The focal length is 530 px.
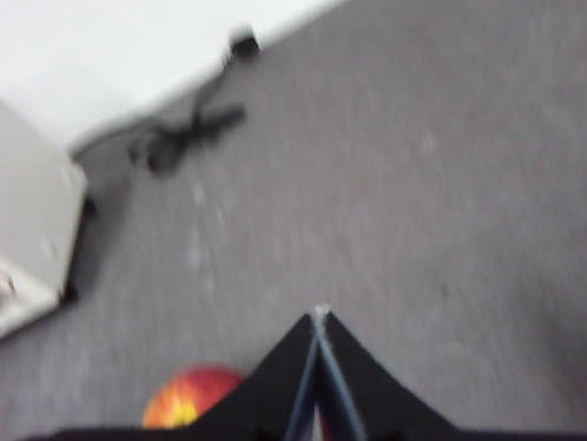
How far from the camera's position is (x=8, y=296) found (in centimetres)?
48.4

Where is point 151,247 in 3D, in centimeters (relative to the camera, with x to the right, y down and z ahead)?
(-14.3, 2.7, 54.4)

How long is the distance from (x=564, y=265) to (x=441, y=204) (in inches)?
4.05

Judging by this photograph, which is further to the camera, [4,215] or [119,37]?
[119,37]

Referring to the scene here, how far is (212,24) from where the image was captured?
2.383ft

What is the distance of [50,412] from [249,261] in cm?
20.7

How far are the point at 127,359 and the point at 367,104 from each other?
0.322 m

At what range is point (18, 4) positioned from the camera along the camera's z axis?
663 mm

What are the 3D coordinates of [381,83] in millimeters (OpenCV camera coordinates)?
(89, -140, 538)

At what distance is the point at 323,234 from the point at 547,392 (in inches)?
8.29

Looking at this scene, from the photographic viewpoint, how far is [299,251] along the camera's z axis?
438 mm

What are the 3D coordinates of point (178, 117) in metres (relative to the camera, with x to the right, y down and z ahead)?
(-0.152, -0.137, 0.717)

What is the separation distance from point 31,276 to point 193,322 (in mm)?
158

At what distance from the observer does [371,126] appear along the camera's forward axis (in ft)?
1.636

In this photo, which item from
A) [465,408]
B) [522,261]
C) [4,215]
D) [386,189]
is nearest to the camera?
[465,408]

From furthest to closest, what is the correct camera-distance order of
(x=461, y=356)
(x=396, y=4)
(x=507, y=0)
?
(x=396, y=4) > (x=507, y=0) > (x=461, y=356)

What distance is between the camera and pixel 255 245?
0.470 metres

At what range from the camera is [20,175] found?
1.752ft

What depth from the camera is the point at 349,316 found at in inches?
14.62

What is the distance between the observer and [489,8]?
1.736 feet

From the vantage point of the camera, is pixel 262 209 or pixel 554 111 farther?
pixel 262 209

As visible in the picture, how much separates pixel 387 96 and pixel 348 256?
0.193 meters

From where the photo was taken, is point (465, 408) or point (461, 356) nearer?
point (465, 408)
